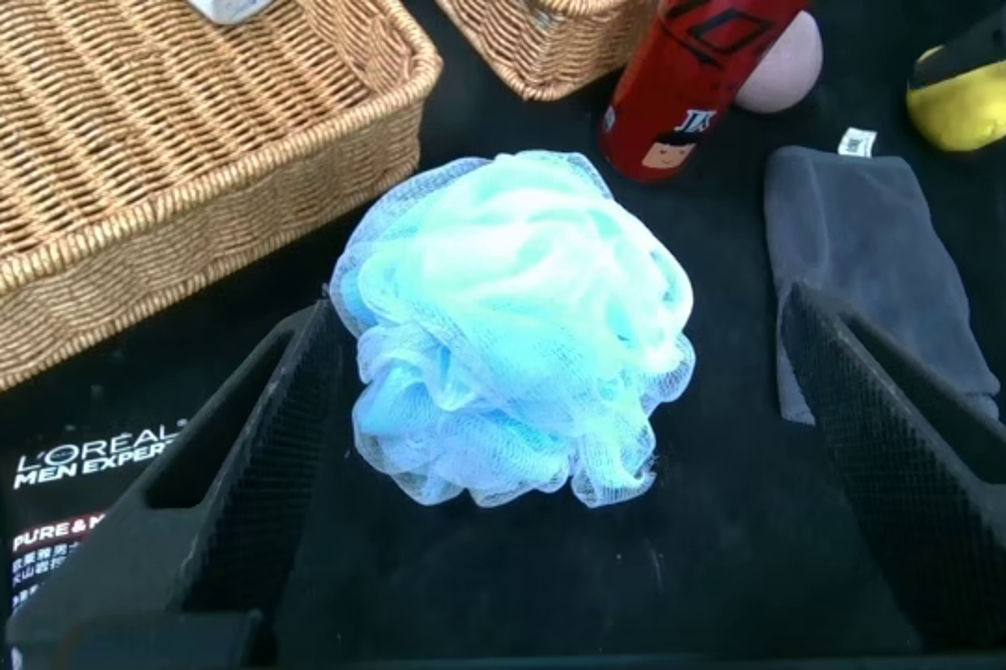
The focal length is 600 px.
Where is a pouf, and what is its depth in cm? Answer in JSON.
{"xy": [524, 319], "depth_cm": 19.5}
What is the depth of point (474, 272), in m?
0.200
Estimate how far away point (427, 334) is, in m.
0.204
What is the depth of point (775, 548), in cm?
28.7
